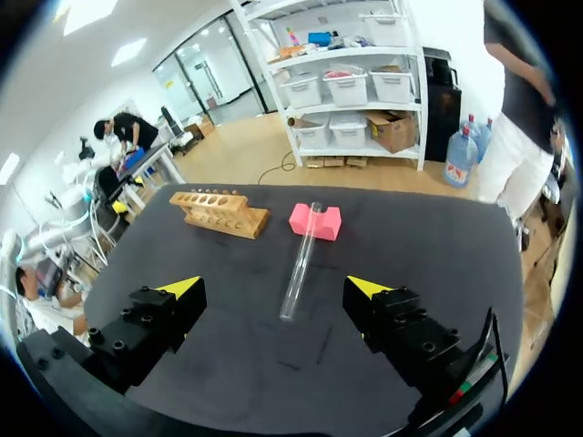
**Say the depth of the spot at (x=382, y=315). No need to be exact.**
6 centimetres

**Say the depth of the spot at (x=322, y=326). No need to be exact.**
23 centimetres

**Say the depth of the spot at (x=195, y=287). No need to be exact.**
9 centimetres

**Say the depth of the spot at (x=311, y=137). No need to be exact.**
156 centimetres

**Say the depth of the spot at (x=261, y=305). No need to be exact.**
28 centimetres

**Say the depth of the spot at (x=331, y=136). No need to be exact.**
159 centimetres

